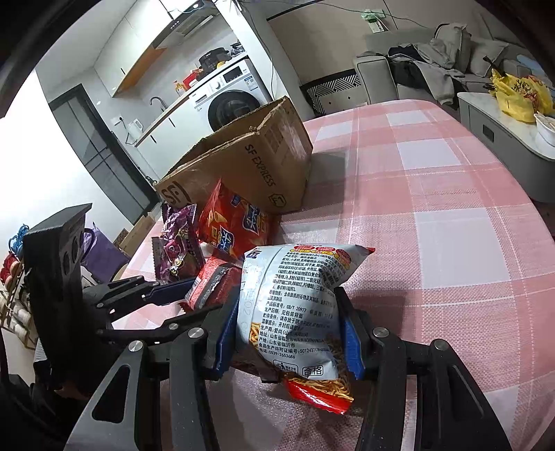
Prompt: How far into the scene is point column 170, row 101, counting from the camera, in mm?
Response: 2094 mm

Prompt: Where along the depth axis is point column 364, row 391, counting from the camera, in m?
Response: 0.105 m

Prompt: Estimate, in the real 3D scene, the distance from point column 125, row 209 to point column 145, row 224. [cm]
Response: 140.3 cm

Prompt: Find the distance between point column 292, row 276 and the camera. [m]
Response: 0.092 m

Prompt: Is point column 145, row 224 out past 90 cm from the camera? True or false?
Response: true

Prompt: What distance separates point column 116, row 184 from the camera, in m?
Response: 2.075 m

